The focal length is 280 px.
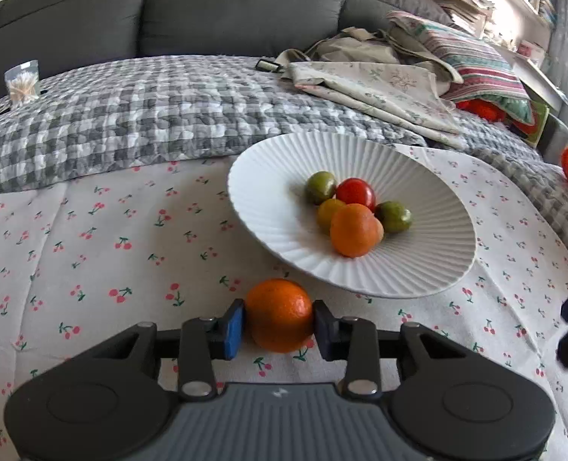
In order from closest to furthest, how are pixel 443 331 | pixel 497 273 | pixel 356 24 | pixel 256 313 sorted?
pixel 256 313, pixel 443 331, pixel 497 273, pixel 356 24

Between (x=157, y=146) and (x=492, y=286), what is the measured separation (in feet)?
1.218

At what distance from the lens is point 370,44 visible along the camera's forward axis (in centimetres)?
57.4

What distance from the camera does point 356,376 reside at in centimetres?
6.6

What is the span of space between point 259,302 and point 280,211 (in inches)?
4.04

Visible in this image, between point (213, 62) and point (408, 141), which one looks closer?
point (408, 141)

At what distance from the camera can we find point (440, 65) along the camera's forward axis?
468 millimetres

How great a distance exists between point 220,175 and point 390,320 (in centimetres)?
20.7

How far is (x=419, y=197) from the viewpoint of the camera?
0.847ft

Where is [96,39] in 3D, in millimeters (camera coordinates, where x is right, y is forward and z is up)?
(-506, 505, 529)

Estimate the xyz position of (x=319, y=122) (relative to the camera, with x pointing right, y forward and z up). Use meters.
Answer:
(0.045, 0.334, 0.136)

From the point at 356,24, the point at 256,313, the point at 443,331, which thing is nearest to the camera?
the point at 256,313

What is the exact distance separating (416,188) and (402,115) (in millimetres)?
190

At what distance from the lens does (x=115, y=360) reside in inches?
2.50

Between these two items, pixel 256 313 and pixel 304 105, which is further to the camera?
pixel 304 105

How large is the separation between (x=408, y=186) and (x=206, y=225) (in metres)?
0.202

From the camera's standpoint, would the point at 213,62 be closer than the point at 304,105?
No

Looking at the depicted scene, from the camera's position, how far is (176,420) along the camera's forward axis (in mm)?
47

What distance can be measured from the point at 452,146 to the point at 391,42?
389mm

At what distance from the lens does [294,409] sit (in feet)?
0.174

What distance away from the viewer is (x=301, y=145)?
28.4 cm

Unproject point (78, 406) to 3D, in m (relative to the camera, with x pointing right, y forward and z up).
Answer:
(-0.047, 0.042, -0.040)

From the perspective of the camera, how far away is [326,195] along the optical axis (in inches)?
9.38
